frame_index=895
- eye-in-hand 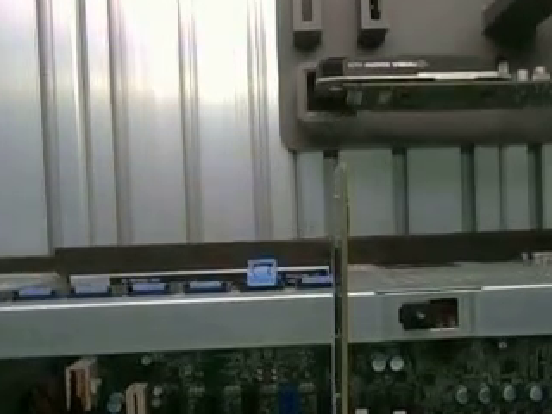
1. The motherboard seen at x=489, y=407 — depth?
~36.6 cm.
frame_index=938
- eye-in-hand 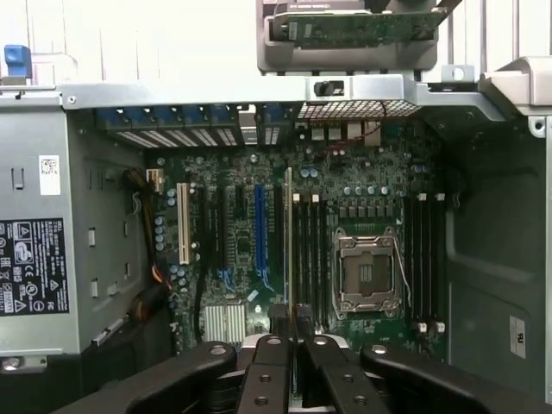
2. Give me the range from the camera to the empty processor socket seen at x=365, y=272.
~37.6 cm.
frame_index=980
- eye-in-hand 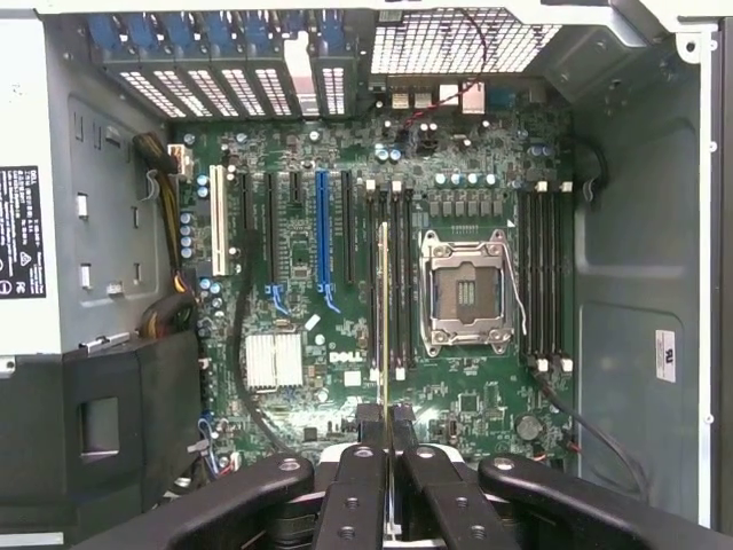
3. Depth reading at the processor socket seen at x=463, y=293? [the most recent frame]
~36.9 cm.
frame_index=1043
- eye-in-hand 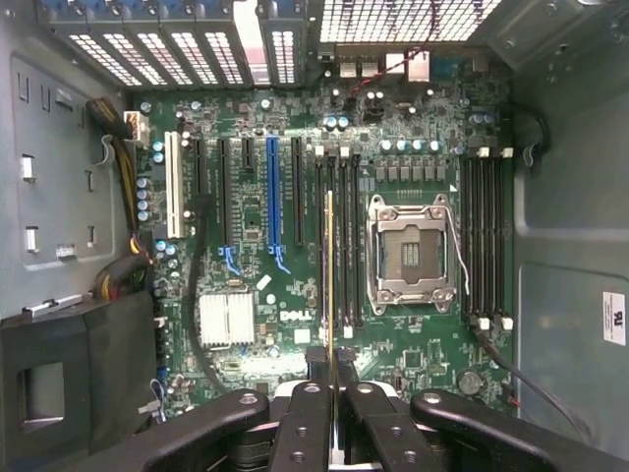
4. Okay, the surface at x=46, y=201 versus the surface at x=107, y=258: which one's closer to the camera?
The surface at x=46, y=201.
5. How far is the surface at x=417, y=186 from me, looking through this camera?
~33.2 cm.
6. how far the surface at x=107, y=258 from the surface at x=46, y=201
~7.7 cm.
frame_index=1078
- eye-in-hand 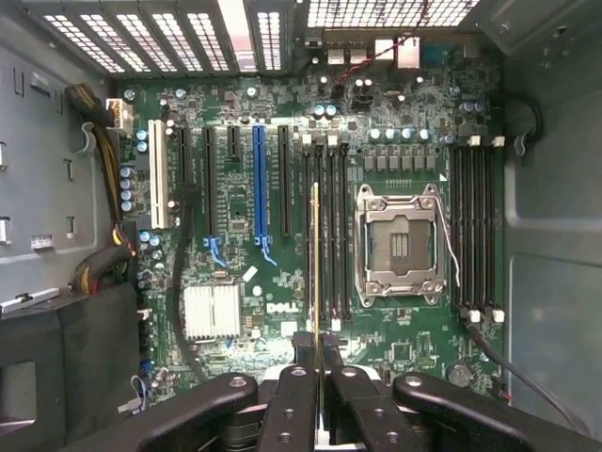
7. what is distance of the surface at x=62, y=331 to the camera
~19.4 cm.
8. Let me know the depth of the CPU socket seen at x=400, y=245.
~31.1 cm.
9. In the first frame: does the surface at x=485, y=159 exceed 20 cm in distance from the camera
Yes.
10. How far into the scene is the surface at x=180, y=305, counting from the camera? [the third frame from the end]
~30.5 cm.
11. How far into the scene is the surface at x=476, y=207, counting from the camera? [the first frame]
~38.9 cm.
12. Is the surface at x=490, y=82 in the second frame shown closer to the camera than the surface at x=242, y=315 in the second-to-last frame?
Yes.
